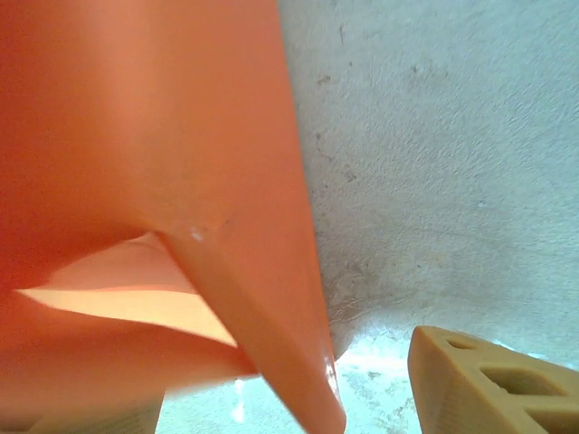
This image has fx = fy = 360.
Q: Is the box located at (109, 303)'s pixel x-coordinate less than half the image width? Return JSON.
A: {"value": "yes"}
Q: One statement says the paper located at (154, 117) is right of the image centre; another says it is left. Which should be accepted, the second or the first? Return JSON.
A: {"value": "the second"}
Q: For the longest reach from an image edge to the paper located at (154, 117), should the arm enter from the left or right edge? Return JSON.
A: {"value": "right"}
